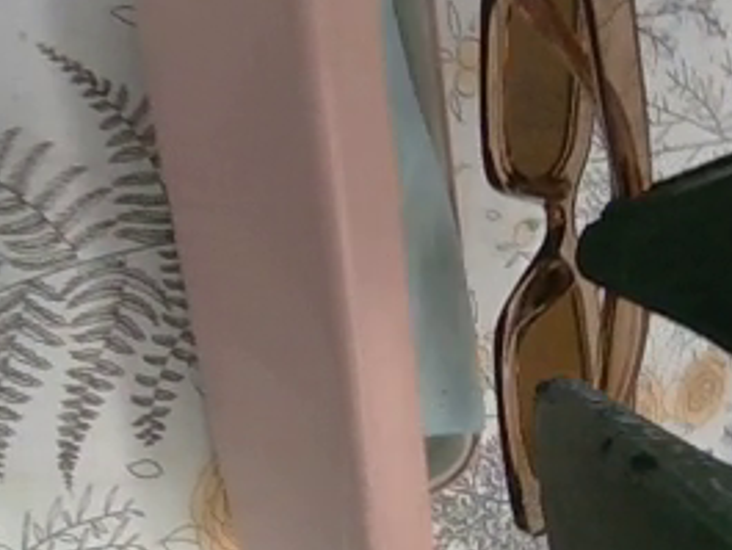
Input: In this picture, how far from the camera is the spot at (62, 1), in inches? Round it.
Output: 9 in
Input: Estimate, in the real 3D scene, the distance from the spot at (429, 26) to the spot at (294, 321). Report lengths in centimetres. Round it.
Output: 12 cm
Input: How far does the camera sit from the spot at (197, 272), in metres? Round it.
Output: 0.23 m
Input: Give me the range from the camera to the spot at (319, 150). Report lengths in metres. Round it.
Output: 0.18 m
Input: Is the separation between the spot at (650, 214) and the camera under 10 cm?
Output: no
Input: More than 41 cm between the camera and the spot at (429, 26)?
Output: no
